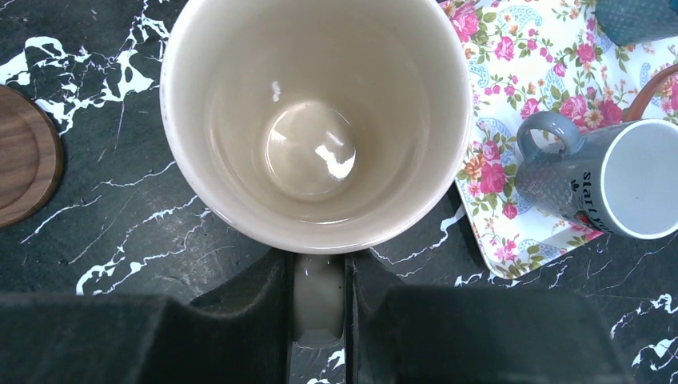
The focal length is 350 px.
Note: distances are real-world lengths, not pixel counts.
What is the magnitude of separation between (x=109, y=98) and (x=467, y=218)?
0.882ft

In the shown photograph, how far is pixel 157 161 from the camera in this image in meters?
0.229

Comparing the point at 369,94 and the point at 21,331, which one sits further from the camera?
the point at 369,94

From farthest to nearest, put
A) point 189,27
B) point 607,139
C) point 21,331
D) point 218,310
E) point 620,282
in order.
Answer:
point 620,282 > point 607,139 > point 189,27 > point 218,310 > point 21,331

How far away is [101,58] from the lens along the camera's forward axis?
0.725 feet

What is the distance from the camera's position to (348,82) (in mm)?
139

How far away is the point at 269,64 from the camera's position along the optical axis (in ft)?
0.421

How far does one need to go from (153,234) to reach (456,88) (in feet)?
0.693

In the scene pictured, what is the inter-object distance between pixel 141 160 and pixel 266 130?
129mm

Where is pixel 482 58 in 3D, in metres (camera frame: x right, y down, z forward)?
(0.112, -0.108, 0.270)

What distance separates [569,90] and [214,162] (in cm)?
30.0

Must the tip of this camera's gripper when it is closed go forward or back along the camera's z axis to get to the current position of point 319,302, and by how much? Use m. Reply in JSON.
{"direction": "back", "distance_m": 0.036}

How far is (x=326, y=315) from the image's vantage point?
0.113m

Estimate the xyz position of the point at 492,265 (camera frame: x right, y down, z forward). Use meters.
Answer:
(0.119, 0.054, 0.270)

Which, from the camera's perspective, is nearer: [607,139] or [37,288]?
[607,139]

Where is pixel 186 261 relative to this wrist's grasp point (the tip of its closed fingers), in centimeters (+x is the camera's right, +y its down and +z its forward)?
(-9.6, 2.7, 8.6)

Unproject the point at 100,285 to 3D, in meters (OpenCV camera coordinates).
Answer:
(-0.157, 0.059, 0.225)

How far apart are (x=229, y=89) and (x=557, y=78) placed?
279 mm

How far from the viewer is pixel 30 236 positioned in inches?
8.51

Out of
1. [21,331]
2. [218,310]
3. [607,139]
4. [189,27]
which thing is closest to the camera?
[21,331]

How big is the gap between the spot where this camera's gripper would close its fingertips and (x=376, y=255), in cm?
12.1

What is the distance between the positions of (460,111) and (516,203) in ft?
0.679

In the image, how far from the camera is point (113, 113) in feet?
0.733

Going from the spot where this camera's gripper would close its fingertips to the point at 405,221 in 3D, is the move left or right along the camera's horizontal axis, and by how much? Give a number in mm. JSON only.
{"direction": "right", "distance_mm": 27}

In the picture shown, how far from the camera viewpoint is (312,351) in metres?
0.255

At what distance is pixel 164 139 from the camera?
0.230m
